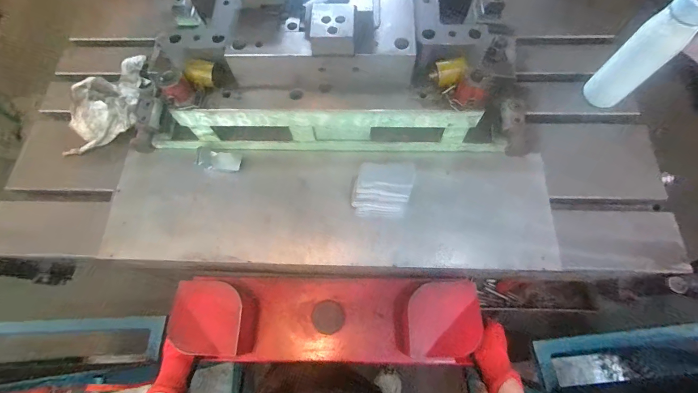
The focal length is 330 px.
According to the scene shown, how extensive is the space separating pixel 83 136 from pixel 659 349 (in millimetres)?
1707

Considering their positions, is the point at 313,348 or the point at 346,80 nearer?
the point at 346,80

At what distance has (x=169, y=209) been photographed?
1.978ft

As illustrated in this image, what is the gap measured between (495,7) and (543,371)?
770 millimetres

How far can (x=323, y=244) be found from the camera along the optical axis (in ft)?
1.908

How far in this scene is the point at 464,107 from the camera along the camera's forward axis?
0.508 m

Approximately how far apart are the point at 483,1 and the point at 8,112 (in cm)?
242.0

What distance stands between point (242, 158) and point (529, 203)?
53.4 centimetres

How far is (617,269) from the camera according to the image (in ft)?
1.892

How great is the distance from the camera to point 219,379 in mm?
1170

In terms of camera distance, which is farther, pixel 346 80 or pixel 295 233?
pixel 295 233

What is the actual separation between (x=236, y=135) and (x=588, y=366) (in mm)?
1447

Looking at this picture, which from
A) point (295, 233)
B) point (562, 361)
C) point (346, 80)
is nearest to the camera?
point (346, 80)

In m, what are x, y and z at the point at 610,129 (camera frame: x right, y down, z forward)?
(0.497, -0.127, 0.629)

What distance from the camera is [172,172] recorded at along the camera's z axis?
0.616 meters

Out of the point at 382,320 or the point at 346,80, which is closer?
the point at 346,80

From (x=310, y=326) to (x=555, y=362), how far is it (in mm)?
1183

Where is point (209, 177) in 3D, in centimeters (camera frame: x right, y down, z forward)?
(-25.9, -3.5, 61.3)

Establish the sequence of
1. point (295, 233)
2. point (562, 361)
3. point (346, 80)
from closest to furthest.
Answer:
1. point (346, 80)
2. point (295, 233)
3. point (562, 361)

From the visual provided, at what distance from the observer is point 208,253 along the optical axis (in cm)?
59.7

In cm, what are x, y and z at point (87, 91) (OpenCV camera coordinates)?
(-51.7, -20.7, 65.4)

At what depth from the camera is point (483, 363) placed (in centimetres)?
51.6

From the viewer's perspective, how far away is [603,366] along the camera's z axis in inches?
47.25
